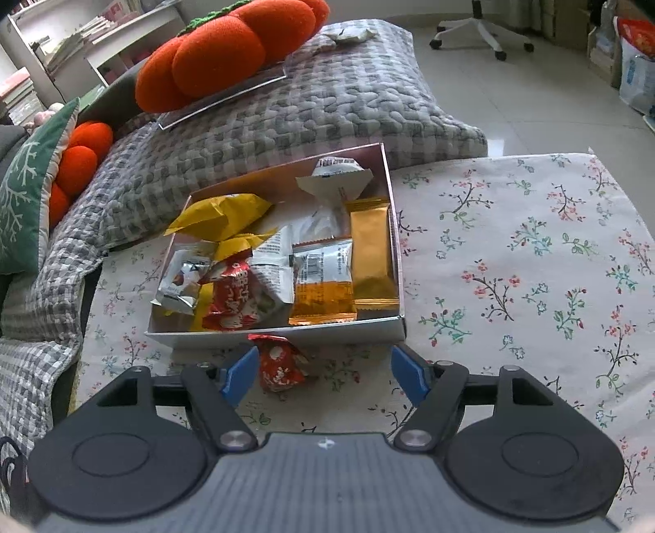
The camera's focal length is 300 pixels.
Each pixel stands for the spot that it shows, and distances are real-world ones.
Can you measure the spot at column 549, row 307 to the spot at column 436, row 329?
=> Roughly 0.106 metres in a straight line.
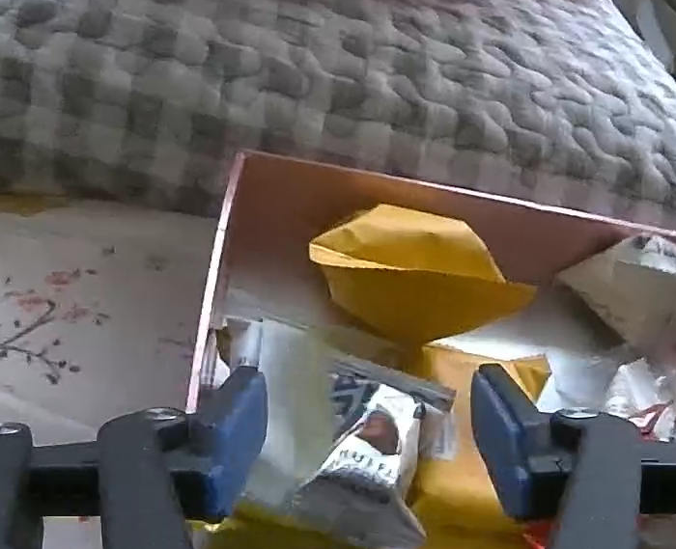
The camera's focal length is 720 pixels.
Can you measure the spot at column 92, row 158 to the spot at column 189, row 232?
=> Roughly 0.055 metres in a straight line.
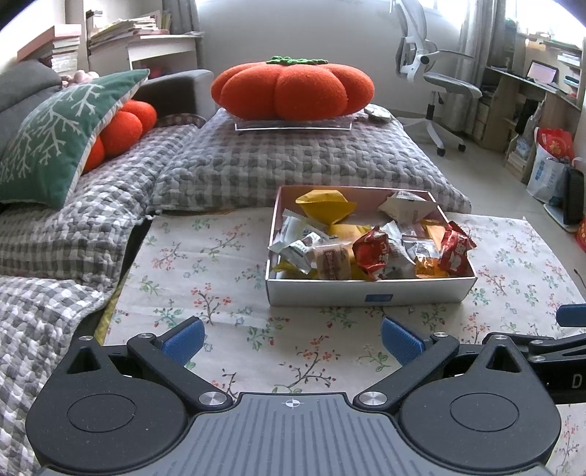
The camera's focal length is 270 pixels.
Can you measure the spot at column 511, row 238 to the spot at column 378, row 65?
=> Roughly 1.960 metres in a straight line.
